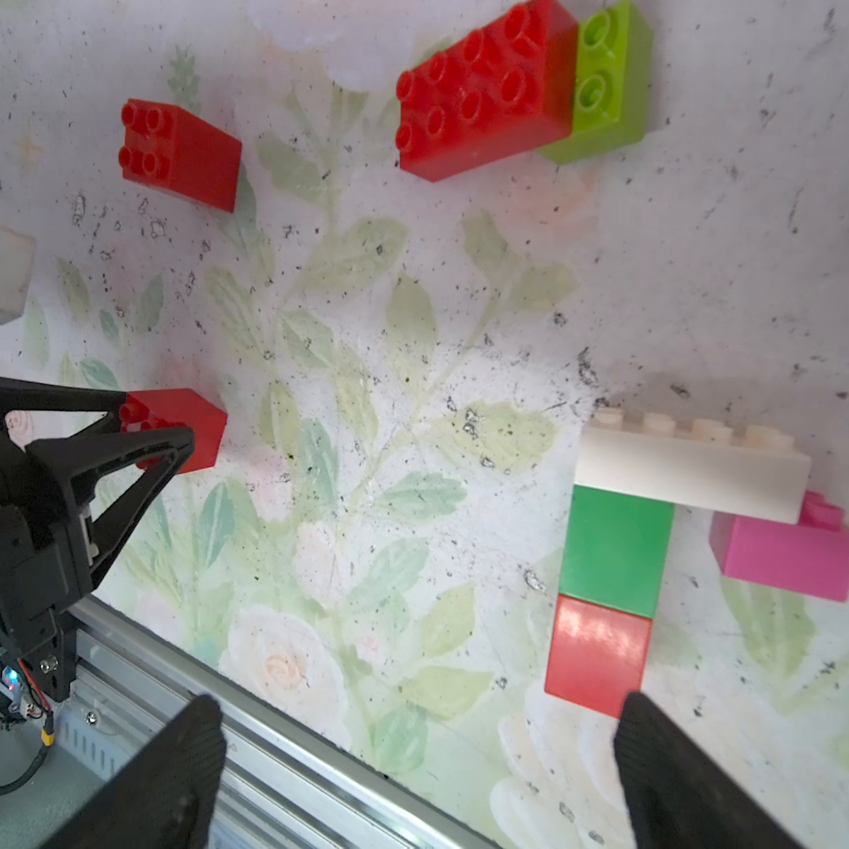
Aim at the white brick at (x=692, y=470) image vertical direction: up
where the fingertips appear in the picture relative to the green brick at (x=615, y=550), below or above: below
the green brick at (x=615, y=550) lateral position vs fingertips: 6.5 cm to the right
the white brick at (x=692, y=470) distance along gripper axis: 6.6 cm
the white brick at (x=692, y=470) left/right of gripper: right
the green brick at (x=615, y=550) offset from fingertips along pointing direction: 6.7 cm
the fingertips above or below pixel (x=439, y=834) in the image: above
